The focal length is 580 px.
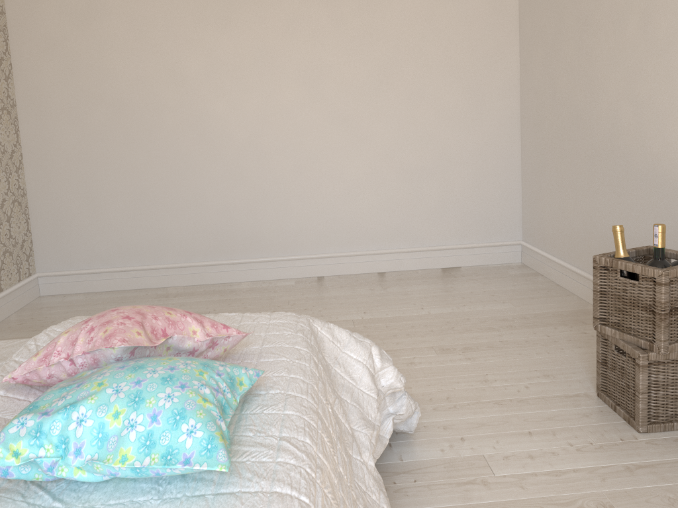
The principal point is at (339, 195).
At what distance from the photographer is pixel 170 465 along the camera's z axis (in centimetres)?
83

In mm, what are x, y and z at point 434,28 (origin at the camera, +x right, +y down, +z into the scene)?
(641, -1117, 3915)

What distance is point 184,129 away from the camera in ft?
12.7

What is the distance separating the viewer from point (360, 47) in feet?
12.8

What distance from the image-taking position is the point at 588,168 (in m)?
3.12

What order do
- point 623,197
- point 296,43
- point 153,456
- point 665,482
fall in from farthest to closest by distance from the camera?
point 296,43
point 623,197
point 665,482
point 153,456

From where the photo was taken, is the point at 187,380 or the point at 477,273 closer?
the point at 187,380

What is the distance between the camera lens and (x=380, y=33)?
3895 mm

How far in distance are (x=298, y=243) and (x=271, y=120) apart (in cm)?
85

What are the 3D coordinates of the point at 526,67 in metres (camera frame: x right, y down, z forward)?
(1.24, -0.85, 3.88)

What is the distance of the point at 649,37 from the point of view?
2.52 m

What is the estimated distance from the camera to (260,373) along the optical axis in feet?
3.84

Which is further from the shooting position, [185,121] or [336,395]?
[185,121]

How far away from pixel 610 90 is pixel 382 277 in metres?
1.83

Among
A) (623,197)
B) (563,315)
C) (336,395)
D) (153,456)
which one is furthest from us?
(563,315)

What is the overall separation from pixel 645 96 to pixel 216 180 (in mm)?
2584

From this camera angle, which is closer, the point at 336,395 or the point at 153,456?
the point at 153,456

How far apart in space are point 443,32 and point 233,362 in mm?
3123

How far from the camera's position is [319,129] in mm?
3938

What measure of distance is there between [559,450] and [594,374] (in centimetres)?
61

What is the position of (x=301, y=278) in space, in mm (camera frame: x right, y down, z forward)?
(-257, 574, 4006)

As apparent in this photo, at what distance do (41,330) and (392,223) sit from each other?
224cm

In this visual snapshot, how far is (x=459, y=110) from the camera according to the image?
399cm
